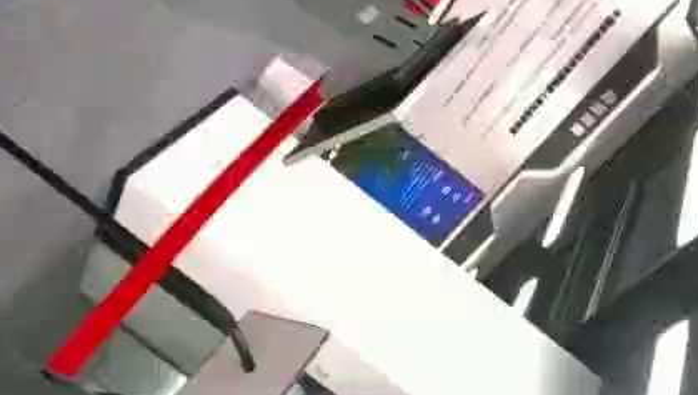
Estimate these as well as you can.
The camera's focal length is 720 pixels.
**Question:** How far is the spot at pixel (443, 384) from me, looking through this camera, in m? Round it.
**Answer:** 3.42 m.

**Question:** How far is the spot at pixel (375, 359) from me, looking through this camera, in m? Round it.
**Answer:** 3.38 m.

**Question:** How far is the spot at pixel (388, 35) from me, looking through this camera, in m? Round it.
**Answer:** 1.44 m.

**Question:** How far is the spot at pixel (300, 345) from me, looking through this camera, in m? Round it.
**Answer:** 1.48 m.

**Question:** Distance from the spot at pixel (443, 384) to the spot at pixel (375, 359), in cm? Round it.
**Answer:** 37 cm.

